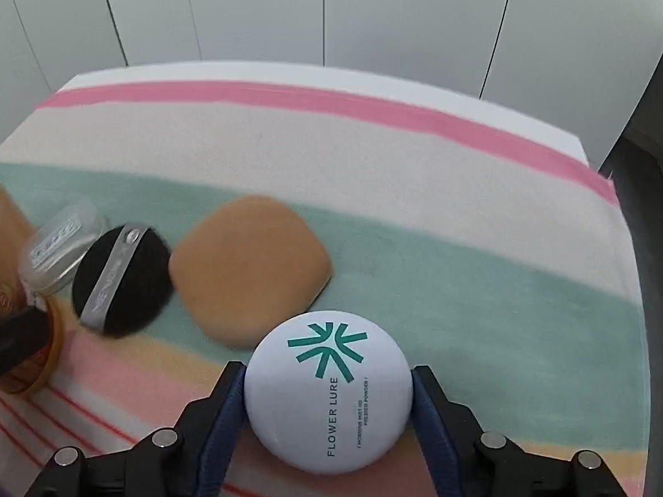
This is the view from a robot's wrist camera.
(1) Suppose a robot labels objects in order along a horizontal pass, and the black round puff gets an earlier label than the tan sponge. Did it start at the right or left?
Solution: left
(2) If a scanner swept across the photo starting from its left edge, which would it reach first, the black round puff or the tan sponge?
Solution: the black round puff
